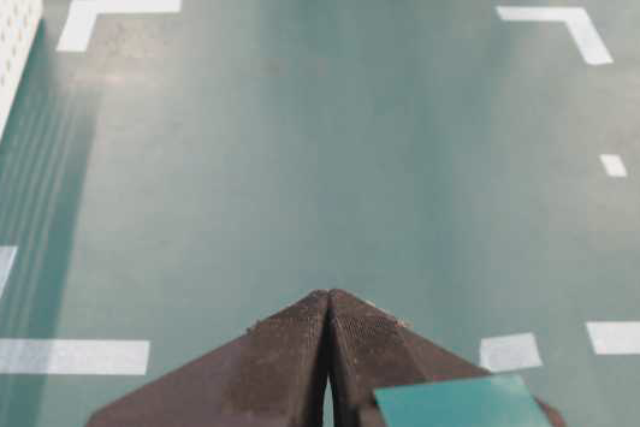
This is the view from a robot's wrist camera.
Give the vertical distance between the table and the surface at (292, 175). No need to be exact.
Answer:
0 mm
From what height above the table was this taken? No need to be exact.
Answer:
267 mm
